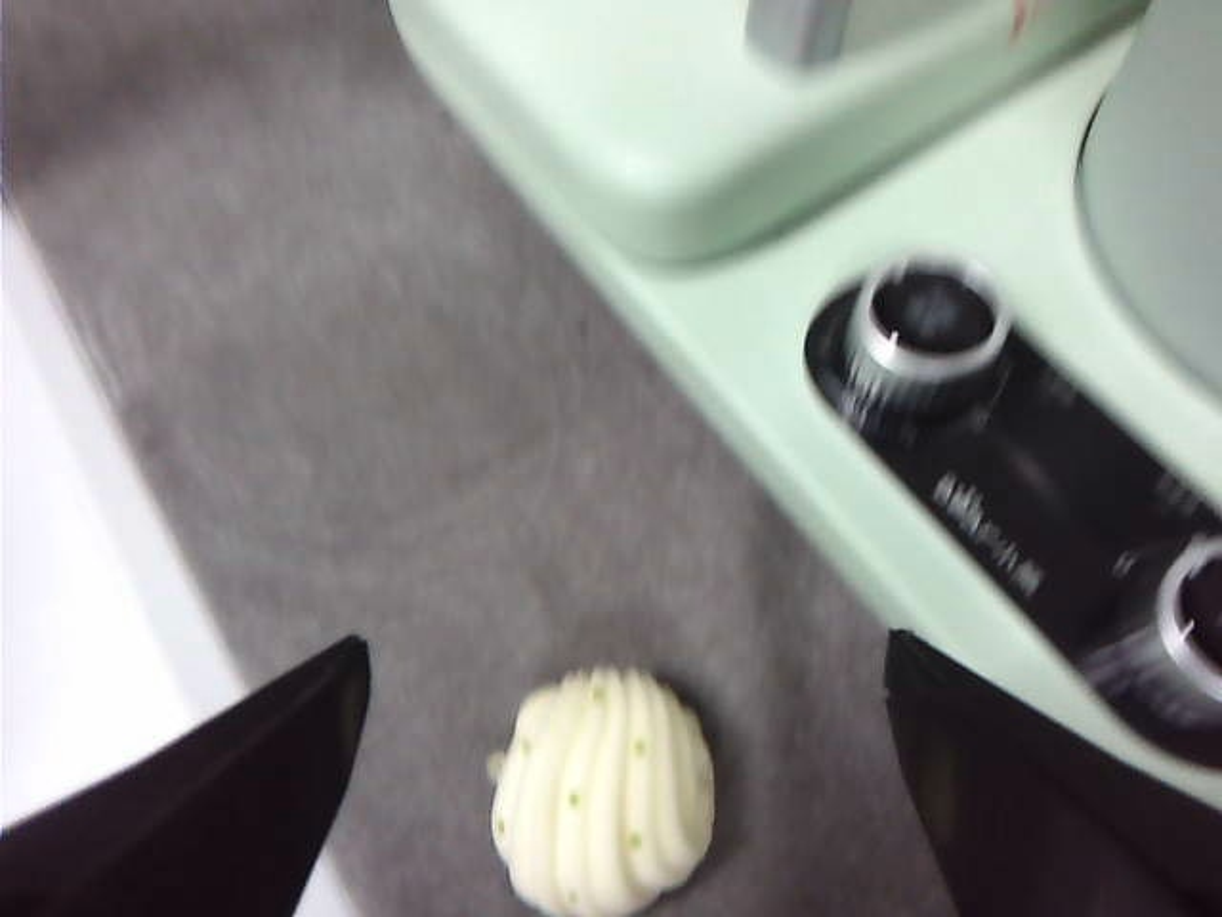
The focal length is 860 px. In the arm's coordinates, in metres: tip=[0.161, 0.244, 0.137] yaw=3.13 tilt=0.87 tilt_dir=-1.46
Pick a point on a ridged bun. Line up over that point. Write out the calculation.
Ridged bun: pixel (602, 784)
Spot straight below the gripper: (679, 761)
Gap right in the picture ≈ -0.018 m
Gap up in the picture ≈ -0.005 m
Picture right, in the arm's axes = (cos(yaw), sin(yaw)) = (cos(3.13), sin(3.13)) = (-1.000, 0.012)
Picture up, in the arm's axes = (-sin(yaw), cos(yaw)) = (-0.012, -1.000)
Move = gap right * picture right + gap up * picture up = -0.018 * (-1.000, 0.012) + (-0.005) * (-0.012, -1.000) = (0.018, 0.005) m
New position = tip + move = (0.161, 0.244) + (0.018, 0.005) = (0.179, 0.249) m
Length of the move = sqrt(0.018^2 + 0.005^2) = 0.019 m
Lined up already (within 0.02 m)? 0.019 < 0.02, so yes
